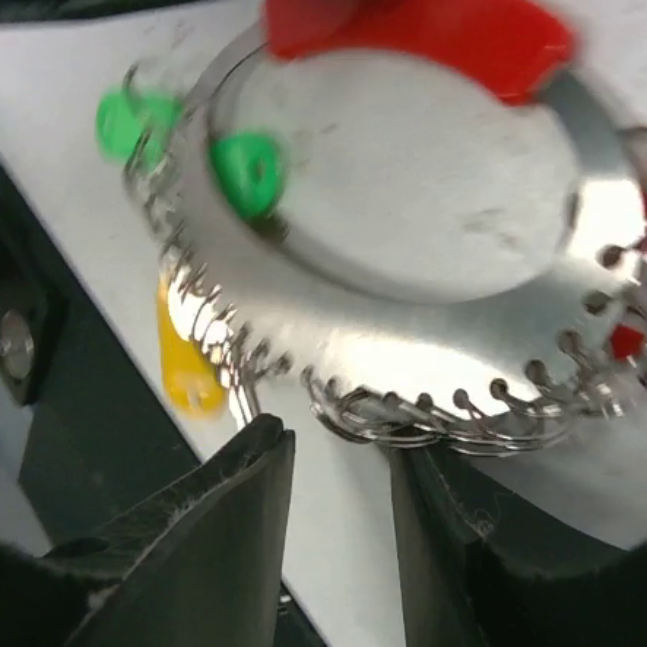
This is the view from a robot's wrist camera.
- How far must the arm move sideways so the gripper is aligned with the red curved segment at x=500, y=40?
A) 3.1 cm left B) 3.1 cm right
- B) 3.1 cm right
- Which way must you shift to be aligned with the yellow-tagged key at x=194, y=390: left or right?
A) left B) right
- A) left
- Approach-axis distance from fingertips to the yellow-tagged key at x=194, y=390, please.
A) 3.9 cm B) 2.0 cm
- A) 3.9 cm
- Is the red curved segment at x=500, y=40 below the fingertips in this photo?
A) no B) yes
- A) no
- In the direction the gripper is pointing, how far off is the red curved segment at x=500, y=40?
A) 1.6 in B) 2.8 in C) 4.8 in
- A) 1.6 in
